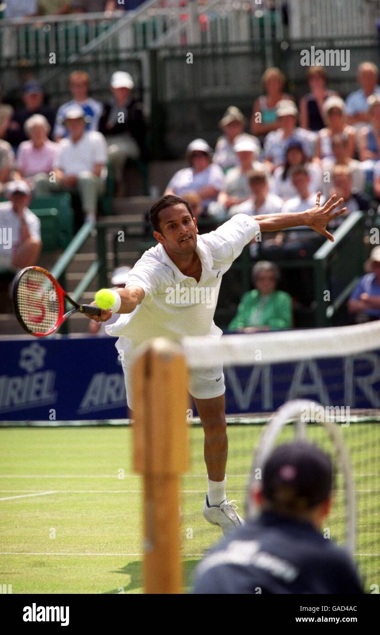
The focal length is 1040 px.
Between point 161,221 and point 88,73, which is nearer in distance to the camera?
point 161,221

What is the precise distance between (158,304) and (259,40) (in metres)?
12.5

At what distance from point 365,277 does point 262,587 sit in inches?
410

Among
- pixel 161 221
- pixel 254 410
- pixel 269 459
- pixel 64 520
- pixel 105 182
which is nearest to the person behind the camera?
pixel 269 459

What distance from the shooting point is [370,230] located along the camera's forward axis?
13633mm

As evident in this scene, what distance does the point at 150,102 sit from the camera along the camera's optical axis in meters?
18.5

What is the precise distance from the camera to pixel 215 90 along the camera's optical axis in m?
18.5

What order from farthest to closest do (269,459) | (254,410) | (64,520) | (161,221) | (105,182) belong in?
(105,182) > (254,410) > (64,520) > (161,221) > (269,459)

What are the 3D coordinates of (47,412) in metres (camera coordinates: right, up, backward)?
(-1.90, -1.27, -13.91)

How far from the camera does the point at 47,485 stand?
9.30 m

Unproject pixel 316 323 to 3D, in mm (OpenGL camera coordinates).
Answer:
(1613, -73, -13305)

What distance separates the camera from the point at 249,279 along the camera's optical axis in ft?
45.3

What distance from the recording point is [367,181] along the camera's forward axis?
567 inches

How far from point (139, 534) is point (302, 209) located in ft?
24.7

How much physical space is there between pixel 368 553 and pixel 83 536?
1966 millimetres

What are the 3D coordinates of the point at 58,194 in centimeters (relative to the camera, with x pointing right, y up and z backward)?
(-211, 197, -1670)

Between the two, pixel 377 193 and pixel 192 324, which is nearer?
pixel 192 324

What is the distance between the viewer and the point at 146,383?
3322 mm

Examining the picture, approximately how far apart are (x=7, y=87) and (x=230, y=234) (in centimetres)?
1386

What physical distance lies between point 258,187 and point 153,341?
10.6 metres

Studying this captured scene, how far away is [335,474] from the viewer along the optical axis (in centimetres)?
494

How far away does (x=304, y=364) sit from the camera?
490 inches
